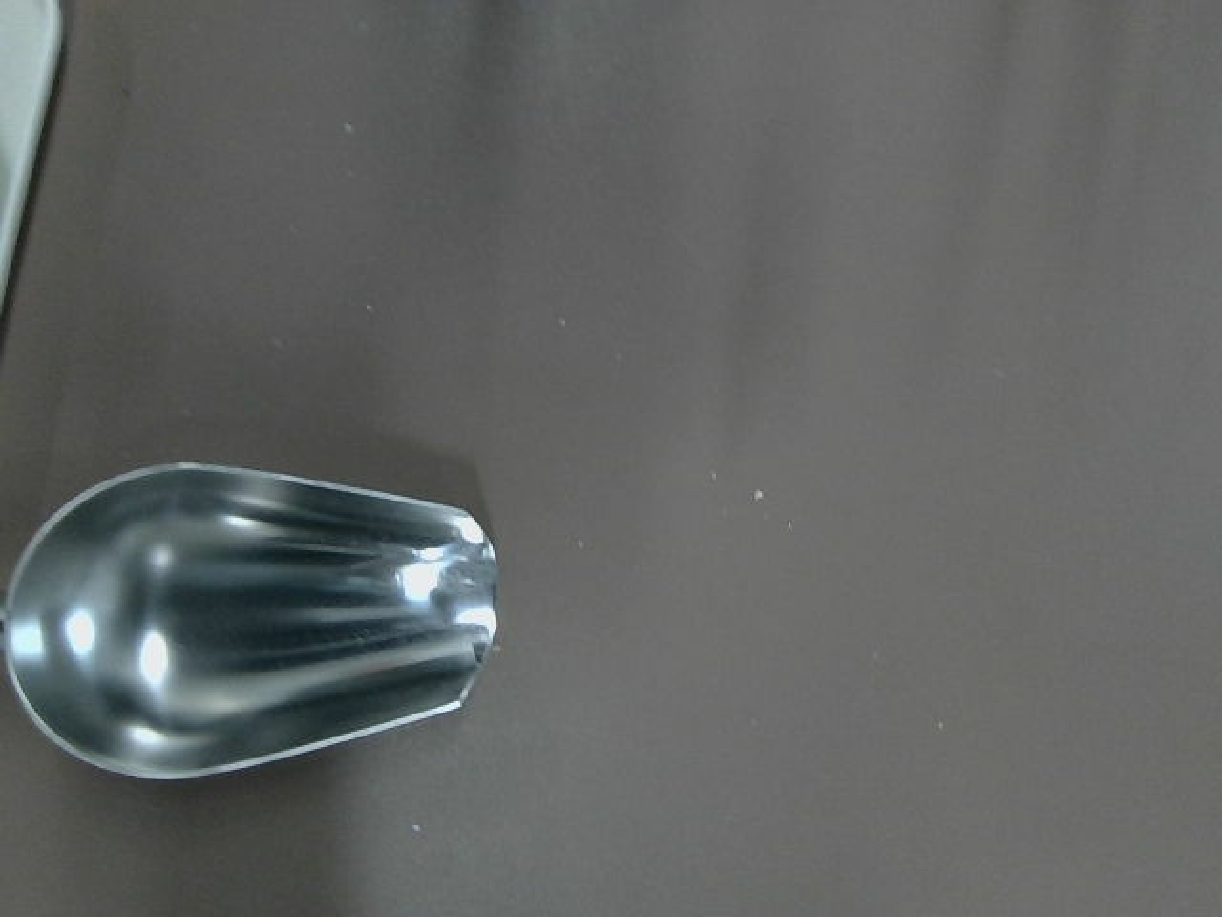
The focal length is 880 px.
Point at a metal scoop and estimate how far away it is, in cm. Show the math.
Location: (214, 619)
Opposite edges: (250, 470), (250, 765)
Apparent size = 765 − 470 = 295 px
Actual size ≈ 10.0 cm
Distance from the camera = focal length × actual size / apparent size = 880 × 10.0 / 295 = 29.8 cm
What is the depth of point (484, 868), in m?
0.331
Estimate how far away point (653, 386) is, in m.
0.335
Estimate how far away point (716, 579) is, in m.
0.341
